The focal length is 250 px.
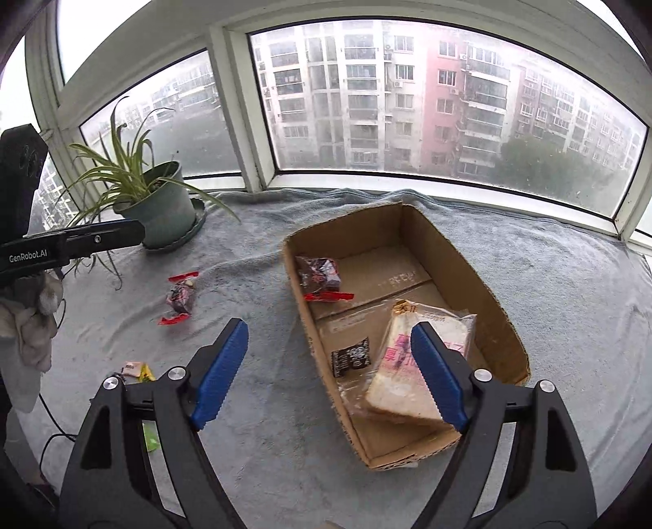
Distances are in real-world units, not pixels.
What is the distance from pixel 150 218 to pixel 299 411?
13.93 inches

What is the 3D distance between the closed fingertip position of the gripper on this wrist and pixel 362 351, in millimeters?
104

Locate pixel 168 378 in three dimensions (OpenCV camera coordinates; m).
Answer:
(-0.053, 0.041, 0.064)

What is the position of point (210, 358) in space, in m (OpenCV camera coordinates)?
(-0.041, 0.036, 0.077)

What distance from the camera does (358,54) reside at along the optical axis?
10.91 inches

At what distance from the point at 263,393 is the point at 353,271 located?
0.178 m

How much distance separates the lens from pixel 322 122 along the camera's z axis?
14.90 inches

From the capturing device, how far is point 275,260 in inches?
13.27

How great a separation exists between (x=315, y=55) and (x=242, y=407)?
1.539 ft

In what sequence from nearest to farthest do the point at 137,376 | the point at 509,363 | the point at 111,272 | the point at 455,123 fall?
the point at 509,363
the point at 137,376
the point at 455,123
the point at 111,272

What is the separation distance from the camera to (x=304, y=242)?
293mm

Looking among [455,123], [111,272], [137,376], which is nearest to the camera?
[137,376]

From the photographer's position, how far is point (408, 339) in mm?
207

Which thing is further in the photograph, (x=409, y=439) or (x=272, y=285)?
(x=272, y=285)

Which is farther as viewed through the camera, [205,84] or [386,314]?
[205,84]

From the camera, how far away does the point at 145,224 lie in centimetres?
33.1

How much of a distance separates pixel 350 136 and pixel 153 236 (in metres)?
0.378

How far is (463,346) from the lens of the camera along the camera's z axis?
0.604 ft

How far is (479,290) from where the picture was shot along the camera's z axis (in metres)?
0.216

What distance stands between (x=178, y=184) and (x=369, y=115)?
0.317 m

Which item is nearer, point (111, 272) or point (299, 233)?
point (299, 233)

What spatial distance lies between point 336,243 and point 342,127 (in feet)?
0.693

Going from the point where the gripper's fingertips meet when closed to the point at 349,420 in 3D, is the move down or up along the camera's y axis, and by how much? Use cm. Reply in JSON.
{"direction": "down", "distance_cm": 10.7}

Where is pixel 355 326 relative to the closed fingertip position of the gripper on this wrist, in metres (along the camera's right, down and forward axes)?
(0.030, 0.037, 0.132)

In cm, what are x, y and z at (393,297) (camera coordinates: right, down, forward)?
(7.6, 4.6, 28.0)

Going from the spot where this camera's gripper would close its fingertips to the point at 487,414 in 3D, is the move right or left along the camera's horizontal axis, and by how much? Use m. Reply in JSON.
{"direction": "right", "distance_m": 0.046}

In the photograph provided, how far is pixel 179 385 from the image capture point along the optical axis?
0.062m
